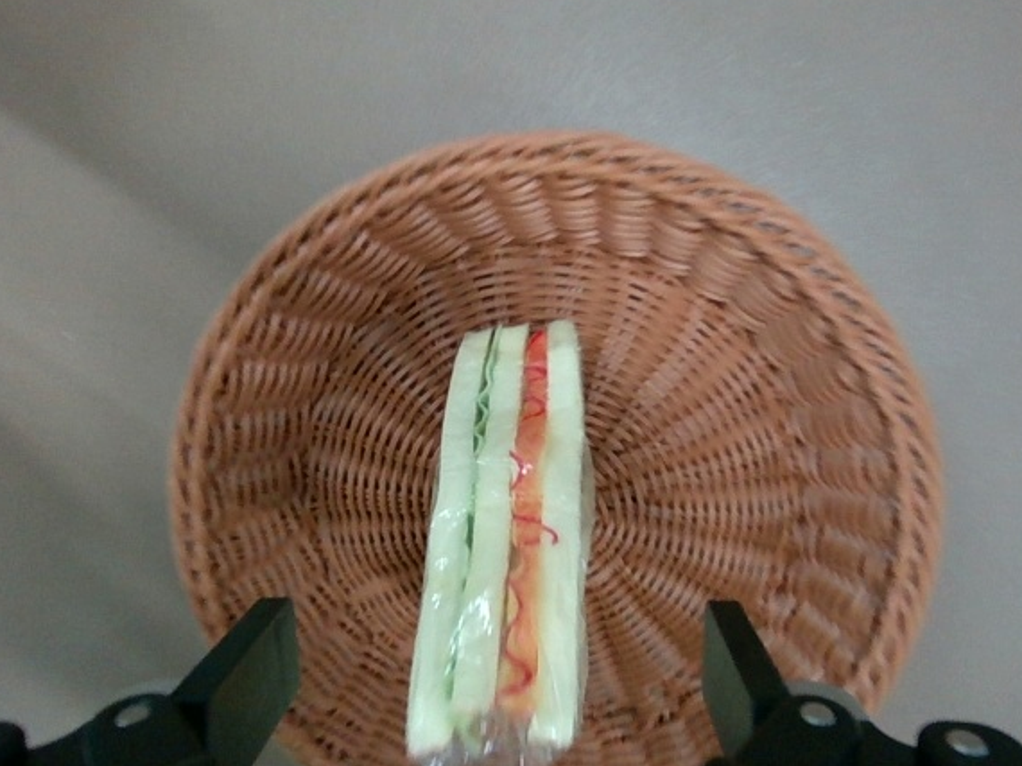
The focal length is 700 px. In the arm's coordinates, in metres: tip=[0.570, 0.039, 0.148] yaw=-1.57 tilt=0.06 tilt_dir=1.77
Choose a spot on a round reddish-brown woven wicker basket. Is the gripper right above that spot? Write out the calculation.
Round reddish-brown woven wicker basket: pixel (770, 397)
Spot straight below the gripper: (530, 514)
Offset right in the picture ≈ 0.094 m
Offset up in the picture ≈ 0.024 m
Picture right, in the arm's axes = (cos(yaw), sin(yaw)) = (cos(-1.57), sin(-1.57)) = (0.001, -1.000)
Picture up, in the arm's axes = (-sin(yaw), cos(yaw)) = (1.000, 0.001)
Move = offset right × picture right + offset up × picture up = 0.094 × (0.001, -1.000) + 0.024 × (1.000, 0.001) = (0.024, -0.094) m
New position = tip + move = (0.570, 0.039) + (0.024, -0.094) = (0.594, -0.055) m
Length of the move = √(0.024² + (-0.094)²) = 0.097 m
Lined up (within 0.02 m)? 0.097 ≥ 0.02, so no
